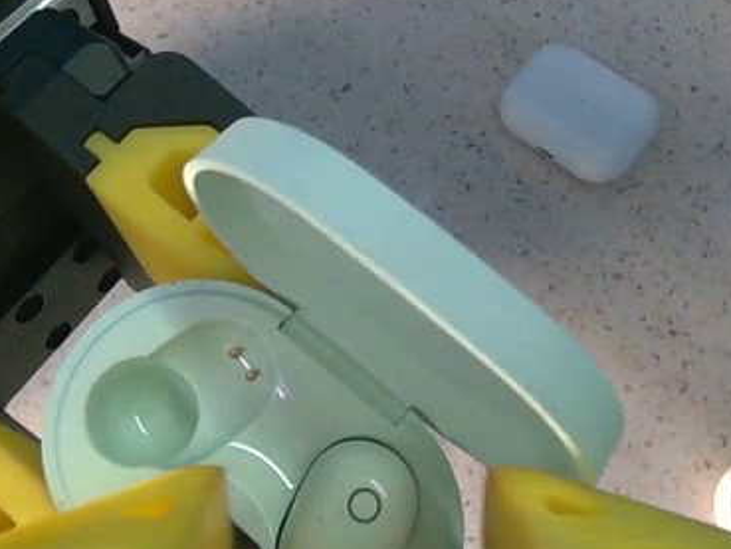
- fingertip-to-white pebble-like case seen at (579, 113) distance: 247 millimeters.
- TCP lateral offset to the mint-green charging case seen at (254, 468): Left by 13 millimeters.
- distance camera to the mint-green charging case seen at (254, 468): 100 millimeters.
